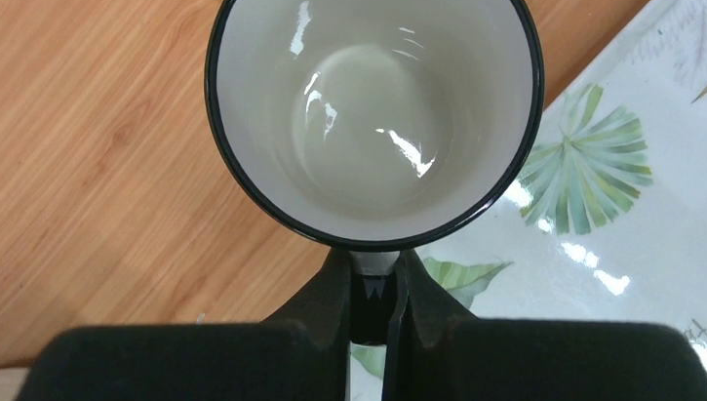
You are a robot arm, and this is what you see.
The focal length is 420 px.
(1) The surface at [608, 18]: less than 40 cm from camera? Answer yes or no.
Solution: Yes
(2) distance from camera to the surface at [179, 62] (cm)?
Solution: Roughly 21.1 cm
(3) The surface at [359, 35] — depth (cm)?
Solution: Roughly 13.2 cm
(4) Need depth of the surface at [25, 214] from the camera. (Unit: cm)
Solution: Roughly 22.1 cm
(5) Camera distance of the surface at [124, 20] (cm)?
Solution: Roughly 21.2 cm
(6) In this picture, how far from the camera is the surface at [612, 150] (cm)?
Solution: Roughly 19.0 cm
